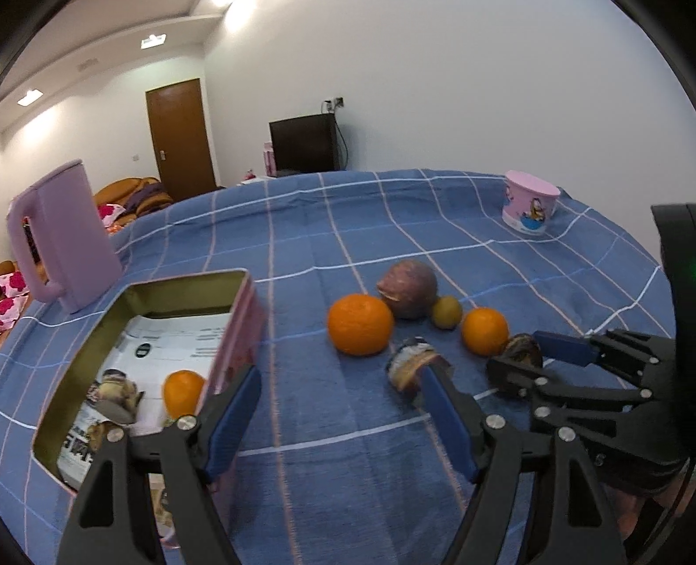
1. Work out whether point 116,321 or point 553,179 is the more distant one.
Point 553,179
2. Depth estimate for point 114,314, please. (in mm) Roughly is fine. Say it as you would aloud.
One hundred eighty millimetres
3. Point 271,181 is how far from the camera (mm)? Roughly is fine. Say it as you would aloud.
Four hundred four millimetres
